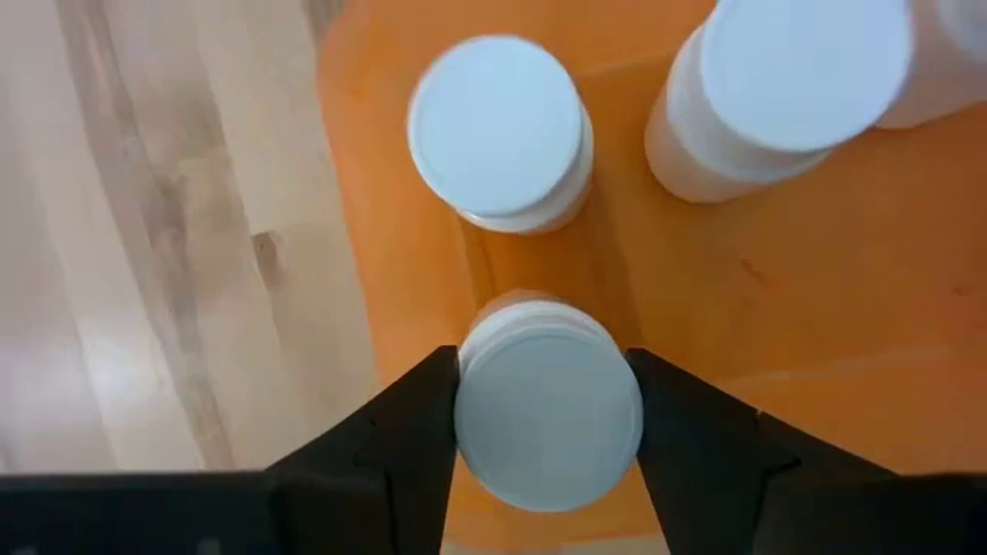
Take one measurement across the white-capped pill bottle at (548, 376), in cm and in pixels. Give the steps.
True size ~ 4.3 cm
Opposite edges: (548, 298), (548, 511)
Apparent size = 511 - 298 = 213 px
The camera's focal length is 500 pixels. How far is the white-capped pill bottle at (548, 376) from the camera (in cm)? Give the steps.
Distance from the camera = focal length * true size / apparent size = 500 * 4.3 / 213 = 10.1 cm
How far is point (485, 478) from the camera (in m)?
0.100
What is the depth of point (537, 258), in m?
0.175
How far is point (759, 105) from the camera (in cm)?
9.1
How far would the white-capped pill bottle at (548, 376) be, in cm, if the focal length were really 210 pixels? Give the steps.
Distance from the camera = focal length * true size / apparent size = 210 * 4.3 / 213 = 4.2 cm
